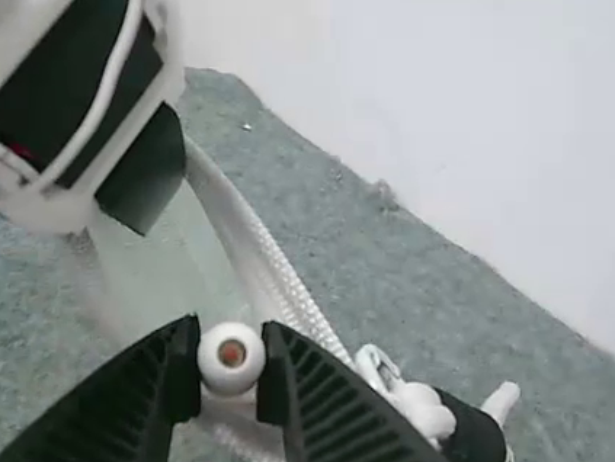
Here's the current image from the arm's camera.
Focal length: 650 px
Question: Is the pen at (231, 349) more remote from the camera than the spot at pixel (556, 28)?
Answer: No.

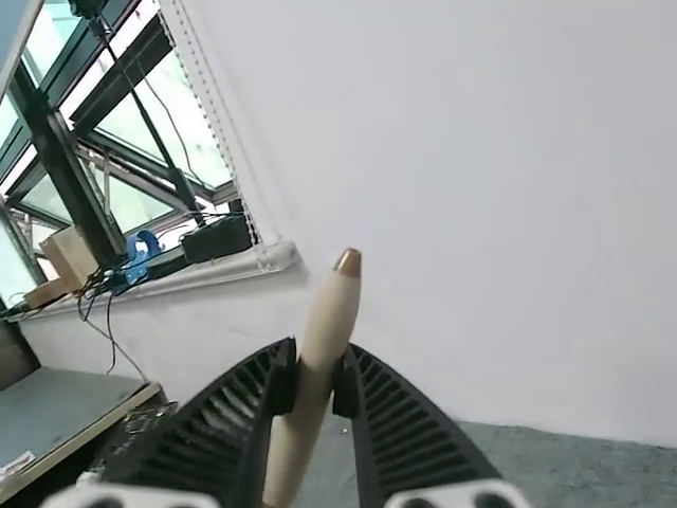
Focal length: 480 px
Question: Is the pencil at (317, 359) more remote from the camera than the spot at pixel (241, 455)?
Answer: Yes.

